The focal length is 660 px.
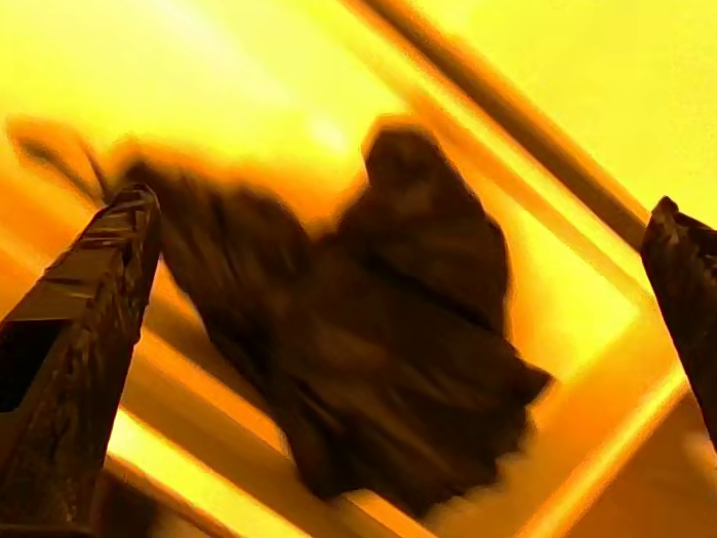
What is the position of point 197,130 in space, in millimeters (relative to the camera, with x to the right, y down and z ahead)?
(-85, -73, 345)

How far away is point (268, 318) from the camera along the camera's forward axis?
0.331m

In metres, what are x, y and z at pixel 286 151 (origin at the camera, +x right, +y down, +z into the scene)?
(-0.039, -0.063, 0.351)

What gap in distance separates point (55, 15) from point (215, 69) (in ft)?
0.268

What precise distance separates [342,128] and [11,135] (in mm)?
171

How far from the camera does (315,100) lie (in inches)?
13.62

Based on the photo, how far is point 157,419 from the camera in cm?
30.7

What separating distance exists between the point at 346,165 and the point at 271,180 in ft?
0.133

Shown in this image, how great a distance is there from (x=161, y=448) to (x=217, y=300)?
0.253 feet

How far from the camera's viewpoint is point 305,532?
12.49 inches

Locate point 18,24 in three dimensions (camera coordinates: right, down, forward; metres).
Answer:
(-0.170, -0.122, 0.322)

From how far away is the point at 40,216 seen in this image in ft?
1.121

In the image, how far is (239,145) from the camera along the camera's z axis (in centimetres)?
34.8

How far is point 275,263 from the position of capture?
0.334 meters

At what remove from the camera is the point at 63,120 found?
337 millimetres

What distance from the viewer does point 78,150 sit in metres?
0.340

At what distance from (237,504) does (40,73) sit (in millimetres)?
236
